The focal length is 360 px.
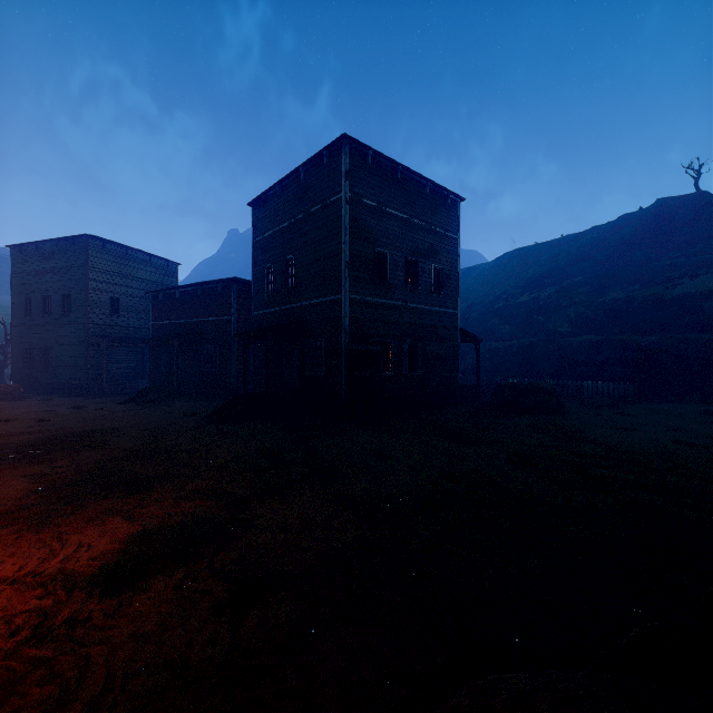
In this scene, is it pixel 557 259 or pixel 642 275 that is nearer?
pixel 642 275

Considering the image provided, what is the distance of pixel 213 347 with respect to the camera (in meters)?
21.8

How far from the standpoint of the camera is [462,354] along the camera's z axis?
34625mm

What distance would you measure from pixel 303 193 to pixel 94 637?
16193 mm

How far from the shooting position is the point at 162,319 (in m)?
24.1

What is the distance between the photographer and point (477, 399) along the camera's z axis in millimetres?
20359

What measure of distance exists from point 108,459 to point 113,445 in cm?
172

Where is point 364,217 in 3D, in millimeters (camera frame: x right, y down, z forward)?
(343, -5693, 14633)

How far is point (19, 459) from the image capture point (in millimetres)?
9164

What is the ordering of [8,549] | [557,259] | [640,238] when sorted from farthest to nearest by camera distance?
[557,259], [640,238], [8,549]

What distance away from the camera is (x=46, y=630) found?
11.6 ft

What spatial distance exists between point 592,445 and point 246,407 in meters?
12.2

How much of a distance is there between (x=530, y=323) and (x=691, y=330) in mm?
12727

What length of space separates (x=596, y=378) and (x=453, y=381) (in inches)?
398

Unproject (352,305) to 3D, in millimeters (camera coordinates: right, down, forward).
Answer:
(-155, -2016, 14180)

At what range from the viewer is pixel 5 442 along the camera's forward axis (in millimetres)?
10852

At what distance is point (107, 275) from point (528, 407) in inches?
1143

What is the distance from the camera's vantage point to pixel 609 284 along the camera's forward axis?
33.8 meters

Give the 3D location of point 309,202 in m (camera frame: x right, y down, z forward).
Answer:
(-2.09, -6.82, 15.76)

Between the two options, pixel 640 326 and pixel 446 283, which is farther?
pixel 640 326

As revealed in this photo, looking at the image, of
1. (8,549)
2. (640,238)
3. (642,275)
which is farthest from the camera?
(640,238)

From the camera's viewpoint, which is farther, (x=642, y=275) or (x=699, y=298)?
(x=642, y=275)

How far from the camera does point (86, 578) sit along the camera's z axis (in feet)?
14.2
